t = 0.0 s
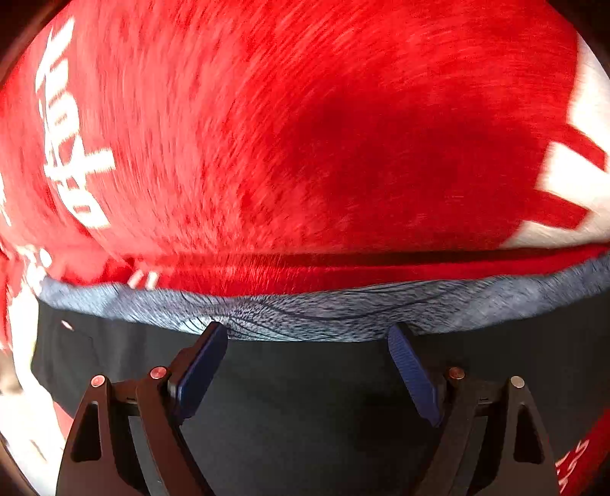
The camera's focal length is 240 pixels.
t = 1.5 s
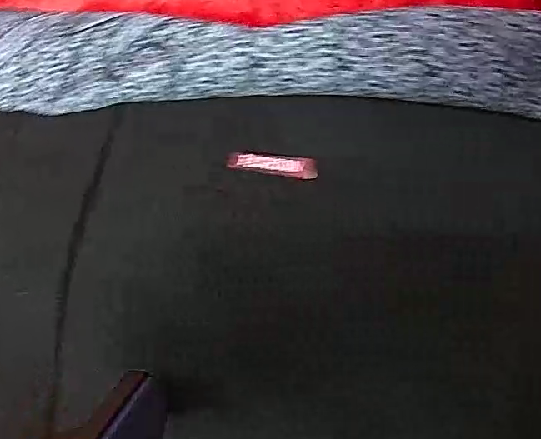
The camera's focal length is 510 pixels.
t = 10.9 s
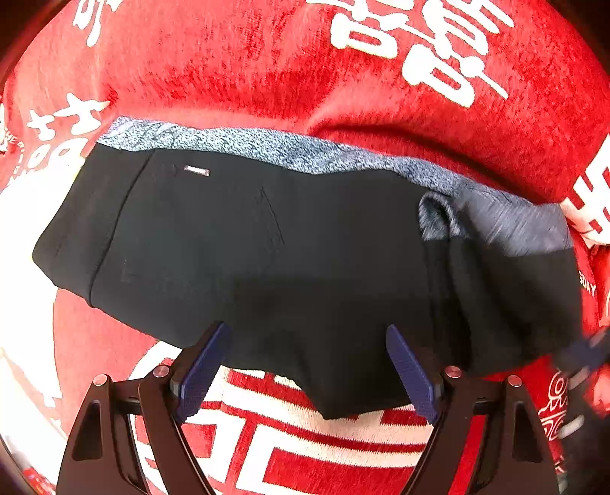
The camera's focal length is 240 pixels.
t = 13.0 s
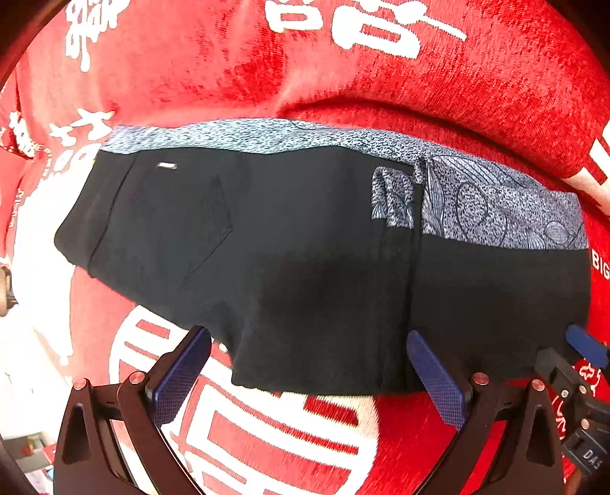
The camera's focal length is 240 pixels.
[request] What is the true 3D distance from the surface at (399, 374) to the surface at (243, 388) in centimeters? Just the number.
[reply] 12.7
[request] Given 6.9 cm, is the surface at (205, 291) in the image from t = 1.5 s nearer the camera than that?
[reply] no
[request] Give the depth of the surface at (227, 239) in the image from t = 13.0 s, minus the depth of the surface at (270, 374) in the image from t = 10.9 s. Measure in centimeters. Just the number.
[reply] 5.9
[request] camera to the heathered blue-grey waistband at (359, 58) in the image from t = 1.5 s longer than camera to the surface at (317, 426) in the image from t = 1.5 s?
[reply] yes
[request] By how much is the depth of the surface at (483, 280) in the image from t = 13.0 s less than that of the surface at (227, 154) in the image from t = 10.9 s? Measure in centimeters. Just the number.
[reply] 3.1
